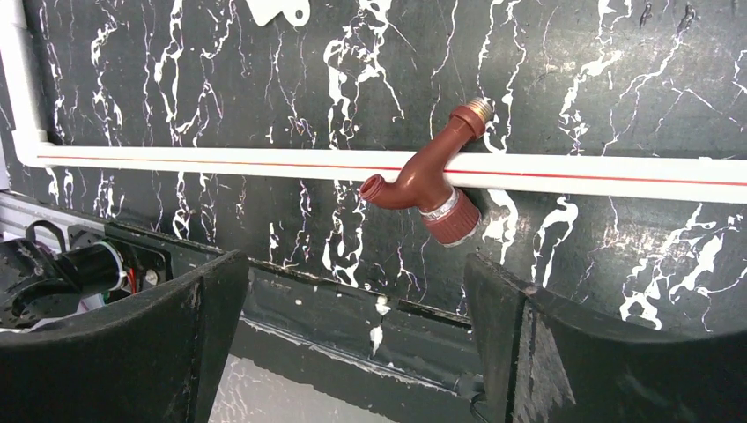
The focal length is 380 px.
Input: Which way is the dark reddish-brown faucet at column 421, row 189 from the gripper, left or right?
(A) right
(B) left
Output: A
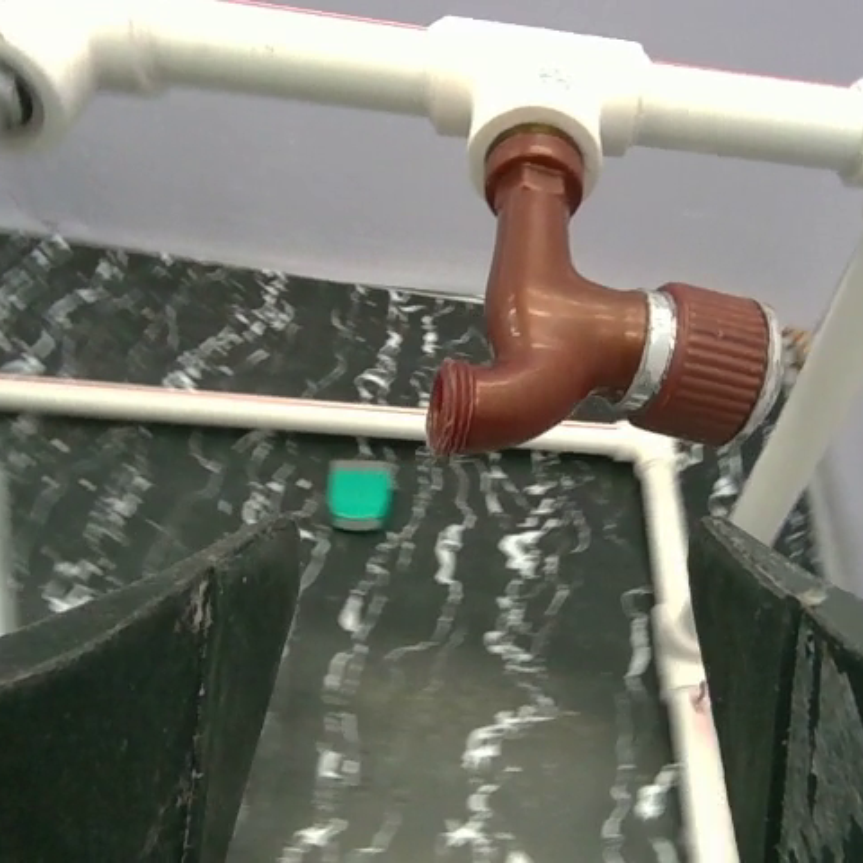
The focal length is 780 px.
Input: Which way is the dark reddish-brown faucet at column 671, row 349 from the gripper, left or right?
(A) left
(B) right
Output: B
